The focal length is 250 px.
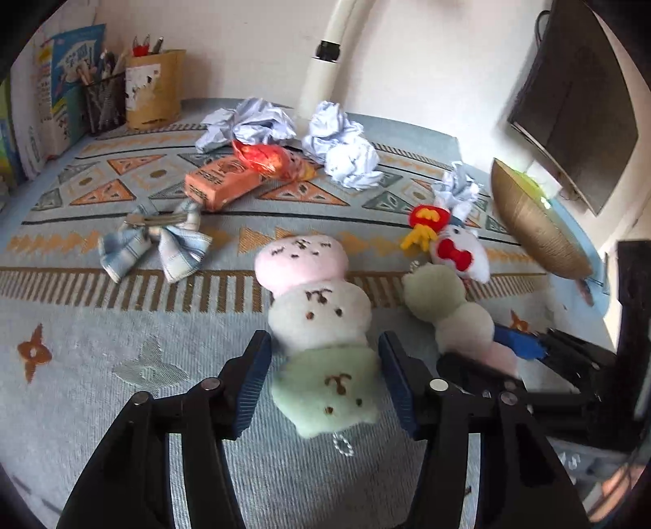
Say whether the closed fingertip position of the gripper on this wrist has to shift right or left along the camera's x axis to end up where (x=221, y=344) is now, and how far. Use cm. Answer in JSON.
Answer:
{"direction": "left", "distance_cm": 5.3}

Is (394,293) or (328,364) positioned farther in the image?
(394,293)

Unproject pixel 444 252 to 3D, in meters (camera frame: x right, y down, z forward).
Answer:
(0.094, -0.015, 0.177)

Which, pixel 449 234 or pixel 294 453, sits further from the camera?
pixel 449 234

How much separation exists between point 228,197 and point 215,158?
0.303 feet

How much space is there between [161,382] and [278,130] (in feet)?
0.763

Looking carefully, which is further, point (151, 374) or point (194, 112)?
point (194, 112)

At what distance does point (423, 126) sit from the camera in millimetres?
424

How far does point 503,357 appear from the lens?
0.352 ft

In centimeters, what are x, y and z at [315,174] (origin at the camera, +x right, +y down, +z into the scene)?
(-0.7, -9.5, 23.2)

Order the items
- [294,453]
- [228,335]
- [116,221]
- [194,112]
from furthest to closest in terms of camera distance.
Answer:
[194,112] > [116,221] > [228,335] > [294,453]

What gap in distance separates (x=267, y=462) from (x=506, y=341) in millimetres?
171

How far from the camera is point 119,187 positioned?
0.171 m

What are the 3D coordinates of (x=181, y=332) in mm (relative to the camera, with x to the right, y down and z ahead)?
(-77, 33, 117)

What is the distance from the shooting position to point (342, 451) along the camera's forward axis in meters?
0.100

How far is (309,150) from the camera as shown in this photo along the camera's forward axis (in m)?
0.249

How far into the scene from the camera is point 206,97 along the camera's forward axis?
317 millimetres

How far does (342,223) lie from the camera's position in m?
0.208

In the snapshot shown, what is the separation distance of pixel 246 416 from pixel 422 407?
0.059 metres

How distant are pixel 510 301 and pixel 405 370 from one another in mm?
207

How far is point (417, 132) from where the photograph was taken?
42.3 cm

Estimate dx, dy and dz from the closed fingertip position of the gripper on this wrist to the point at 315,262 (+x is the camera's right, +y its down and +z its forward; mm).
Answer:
(-3, -40, 2)

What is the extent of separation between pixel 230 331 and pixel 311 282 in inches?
2.04

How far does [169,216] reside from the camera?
5.69 inches

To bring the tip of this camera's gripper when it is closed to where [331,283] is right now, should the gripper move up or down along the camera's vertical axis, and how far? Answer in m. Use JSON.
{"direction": "up", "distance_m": 0.029}

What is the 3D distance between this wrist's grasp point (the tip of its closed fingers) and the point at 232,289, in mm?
60

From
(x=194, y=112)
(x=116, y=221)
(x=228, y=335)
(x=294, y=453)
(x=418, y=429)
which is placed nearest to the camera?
(x=418, y=429)
